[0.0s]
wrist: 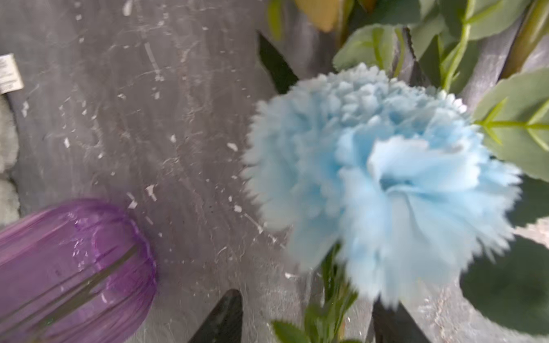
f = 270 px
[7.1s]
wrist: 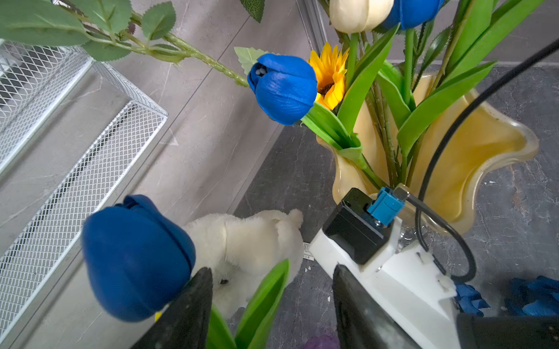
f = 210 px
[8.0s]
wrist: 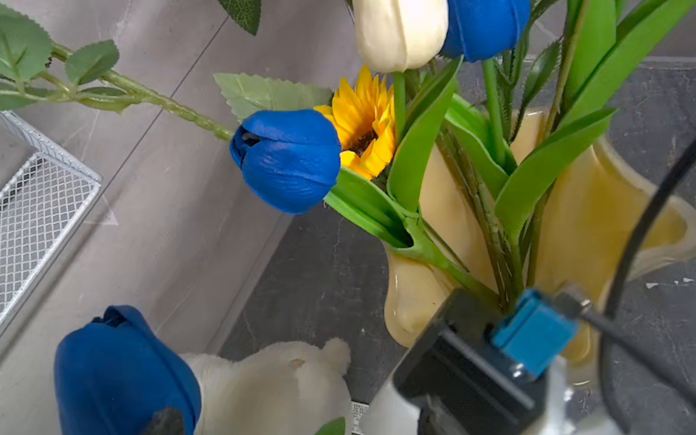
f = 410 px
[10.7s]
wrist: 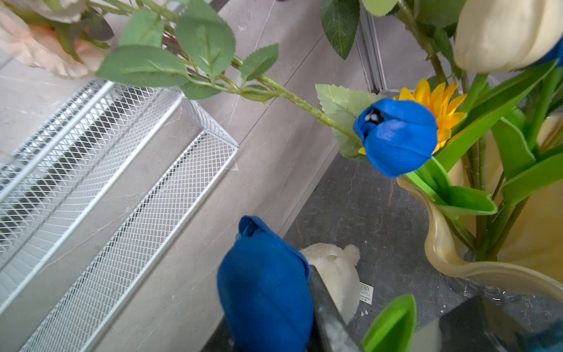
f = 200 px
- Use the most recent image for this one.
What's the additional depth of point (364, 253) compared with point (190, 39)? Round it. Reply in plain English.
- Estimated 27 centimetres.
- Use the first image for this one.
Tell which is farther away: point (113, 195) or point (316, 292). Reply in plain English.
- The farther one is point (113, 195).
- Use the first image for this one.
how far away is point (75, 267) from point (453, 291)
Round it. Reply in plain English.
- 22 centimetres
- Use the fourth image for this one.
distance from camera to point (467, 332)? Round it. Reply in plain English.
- Around 9 centimetres.
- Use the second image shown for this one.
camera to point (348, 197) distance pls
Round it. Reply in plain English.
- The camera is 14 centimetres from point (348, 197).
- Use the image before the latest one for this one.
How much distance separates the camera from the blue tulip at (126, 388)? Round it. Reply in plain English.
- Estimated at 10 centimetres.
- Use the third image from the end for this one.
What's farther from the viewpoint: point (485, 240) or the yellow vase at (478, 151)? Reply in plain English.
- Point (485, 240), it's more distant.
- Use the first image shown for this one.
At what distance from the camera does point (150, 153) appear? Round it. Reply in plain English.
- Roughly 20 centimetres.
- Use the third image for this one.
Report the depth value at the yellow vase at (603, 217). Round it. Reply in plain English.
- Close to 21 centimetres.
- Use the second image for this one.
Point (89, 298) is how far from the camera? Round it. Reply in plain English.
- The camera is 36 centimetres from point (89, 298).
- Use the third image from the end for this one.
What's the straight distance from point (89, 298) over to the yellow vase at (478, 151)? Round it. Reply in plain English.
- Approximately 56 centimetres.
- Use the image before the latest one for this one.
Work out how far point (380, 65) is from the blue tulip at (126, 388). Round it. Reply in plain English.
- That's roughly 13 centimetres.
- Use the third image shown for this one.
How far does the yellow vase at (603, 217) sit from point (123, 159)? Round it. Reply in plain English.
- The distance is about 40 centimetres.
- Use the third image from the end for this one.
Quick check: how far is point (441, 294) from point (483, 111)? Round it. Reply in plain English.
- They're about 12 centimetres apart.
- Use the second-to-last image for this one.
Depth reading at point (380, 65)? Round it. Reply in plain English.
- 15 centimetres, roughly.
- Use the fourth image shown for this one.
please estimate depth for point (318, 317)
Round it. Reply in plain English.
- That's 6 centimetres.
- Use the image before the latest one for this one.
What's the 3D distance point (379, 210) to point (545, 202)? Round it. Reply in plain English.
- Just about 10 centimetres.
